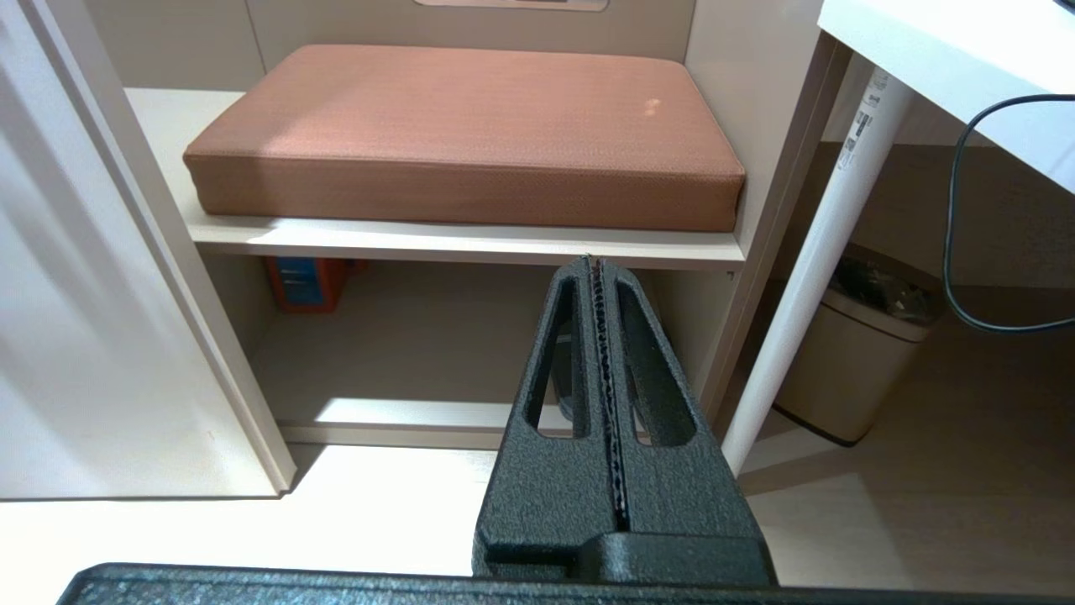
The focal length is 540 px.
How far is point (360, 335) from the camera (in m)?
1.066
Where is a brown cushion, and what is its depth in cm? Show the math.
Location: (470, 127)
Edges: (208, 126), (730, 146)
Apparent size = sqrt((730 - 208)**2 + (146 - 126)**2) = 522 px
Real size ~ 68.1 cm
Distance from the camera = focal length * real size / apparent size = 540 * 68.1 / 522 = 70.4 cm
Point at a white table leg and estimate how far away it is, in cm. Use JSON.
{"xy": [818, 260], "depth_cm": 57.4}
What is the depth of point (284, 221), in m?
0.703
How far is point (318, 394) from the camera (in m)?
0.958
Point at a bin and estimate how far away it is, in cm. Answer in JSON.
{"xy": [849, 354], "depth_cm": 88.0}
